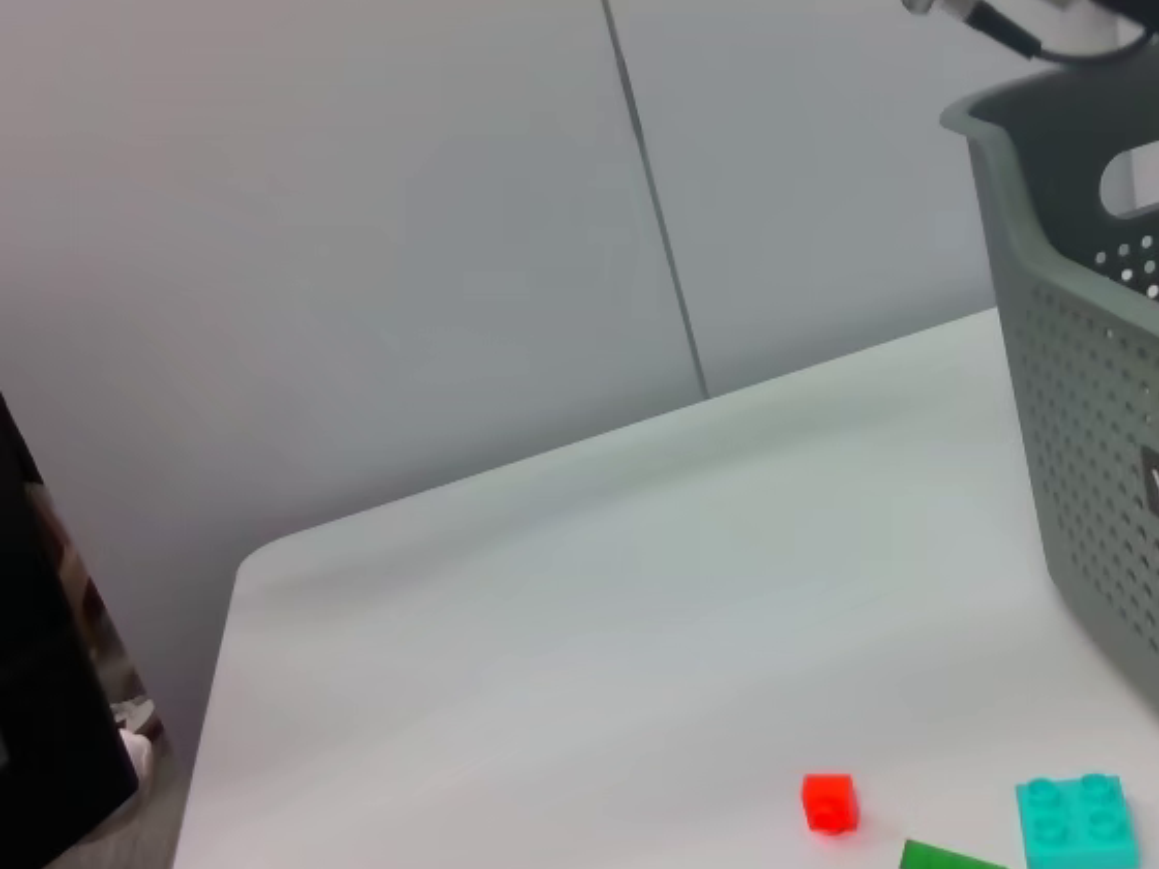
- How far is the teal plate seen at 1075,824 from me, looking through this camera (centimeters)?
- The camera is 37.7 centimeters from the teal plate seen at 1075,824.
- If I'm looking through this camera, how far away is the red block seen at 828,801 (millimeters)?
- I'd estimate 407 millimeters.
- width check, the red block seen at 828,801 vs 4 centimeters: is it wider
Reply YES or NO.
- NO
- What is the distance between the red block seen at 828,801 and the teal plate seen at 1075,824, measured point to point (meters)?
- It comes to 0.076 meters.
